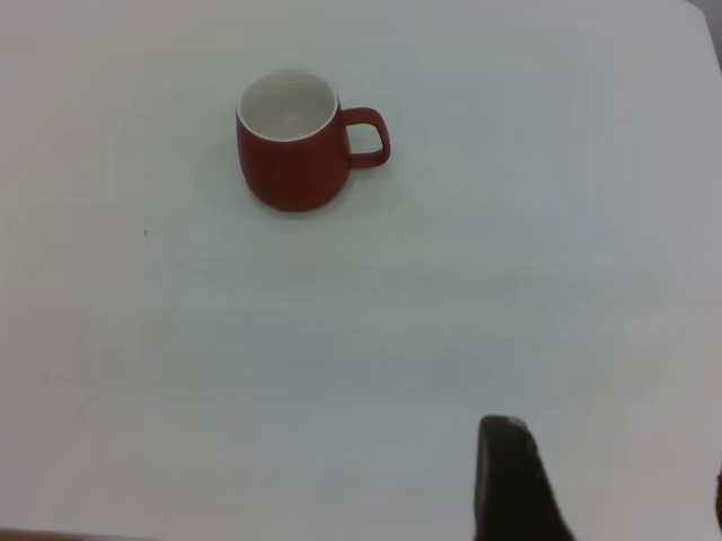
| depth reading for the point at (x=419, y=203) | 57.4 centimeters. |
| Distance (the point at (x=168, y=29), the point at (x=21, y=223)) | 25.0 centimeters. |
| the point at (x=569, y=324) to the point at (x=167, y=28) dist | 48.5 centimeters. |
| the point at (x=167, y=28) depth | 69.6 centimeters. |
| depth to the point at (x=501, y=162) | 59.1 centimeters. |
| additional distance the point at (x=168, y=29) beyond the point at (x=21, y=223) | 11.2 centimeters. |
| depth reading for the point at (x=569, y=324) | 51.2 centimeters. |
